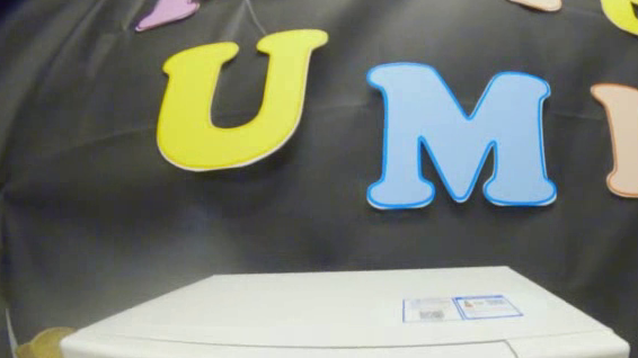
Checking: how far is the spot at pixel (321,114) from my camera right now? [centimetres]
Answer:
68.3cm
For this image, is the spot at pixel (387,238) less than 100cm away from the camera? Return a boolean.
Answer:
true
At what distance from the camera does the spot at pixel (255,46) appear? [centimetres]
Answer:
74.2cm
How far is the spot at pixel (176,275) from me, looking through this camera? [centimetres]
Answer:
64.0cm
I'd like to know the distance between the spot at pixel (321,114) and the spot at pixel (495,69). [centimetres]
Answer:
36.4cm
